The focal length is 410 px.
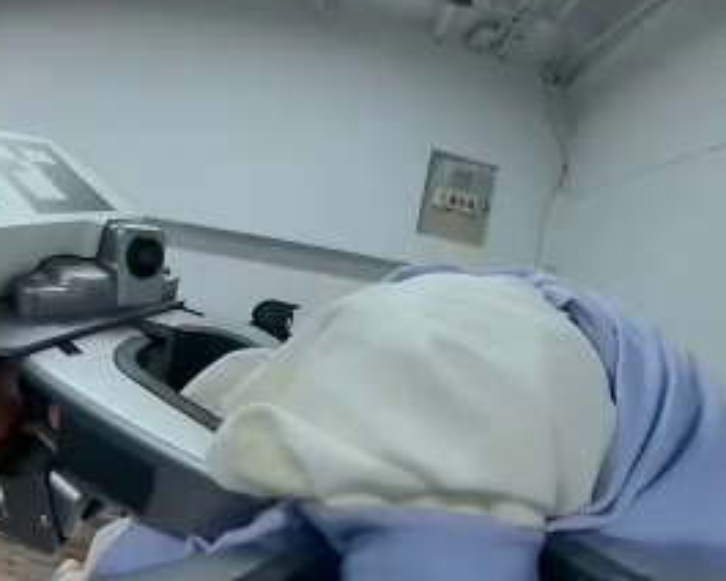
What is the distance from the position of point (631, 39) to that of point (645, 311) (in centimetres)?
163.6

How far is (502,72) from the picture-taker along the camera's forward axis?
2.548m

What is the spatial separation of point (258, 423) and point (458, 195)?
103.02 inches

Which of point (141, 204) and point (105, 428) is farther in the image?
point (141, 204)

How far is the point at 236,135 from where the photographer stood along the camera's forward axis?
246.3 cm

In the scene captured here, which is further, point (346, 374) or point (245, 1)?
point (245, 1)

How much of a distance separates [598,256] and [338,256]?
5.019ft

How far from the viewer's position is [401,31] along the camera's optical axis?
2.498m

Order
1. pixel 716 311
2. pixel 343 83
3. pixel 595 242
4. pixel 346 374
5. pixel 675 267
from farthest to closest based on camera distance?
1. pixel 343 83
2. pixel 595 242
3. pixel 675 267
4. pixel 716 311
5. pixel 346 374

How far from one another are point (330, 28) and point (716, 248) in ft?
8.180

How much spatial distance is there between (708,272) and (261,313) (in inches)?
83.00

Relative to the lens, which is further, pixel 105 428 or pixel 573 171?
pixel 573 171

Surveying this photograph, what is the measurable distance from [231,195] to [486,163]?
158.7 centimetres

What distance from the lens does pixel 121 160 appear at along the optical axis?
2.418m

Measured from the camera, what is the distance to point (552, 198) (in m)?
2.587

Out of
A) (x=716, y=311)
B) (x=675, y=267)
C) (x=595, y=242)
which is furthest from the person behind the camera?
(x=595, y=242)

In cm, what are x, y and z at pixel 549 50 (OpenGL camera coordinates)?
(117.2, 163.5, -239.5)

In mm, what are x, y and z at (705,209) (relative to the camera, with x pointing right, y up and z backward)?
(1370, 365, -1326)

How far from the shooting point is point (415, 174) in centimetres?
253.3

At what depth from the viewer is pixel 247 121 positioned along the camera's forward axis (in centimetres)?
246.5

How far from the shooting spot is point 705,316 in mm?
1245

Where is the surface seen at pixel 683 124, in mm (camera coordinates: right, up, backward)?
(1422, 805, -1490)

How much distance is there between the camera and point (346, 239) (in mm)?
2519
